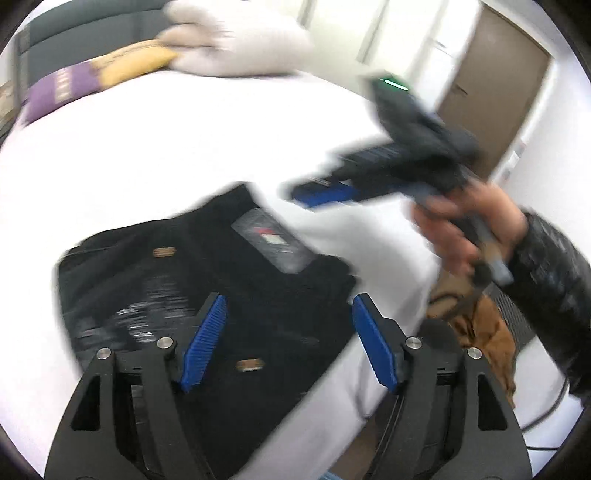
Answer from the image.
Seen from the camera, point <413, 69> lies at a depth of 74.2 in.
The distance from the camera to point <397, 201> minus the distance to point <137, 209> comes out to 6.0 in.
The segment joining point <397, 201> and point <137, 209> has a length of 16.2 in.
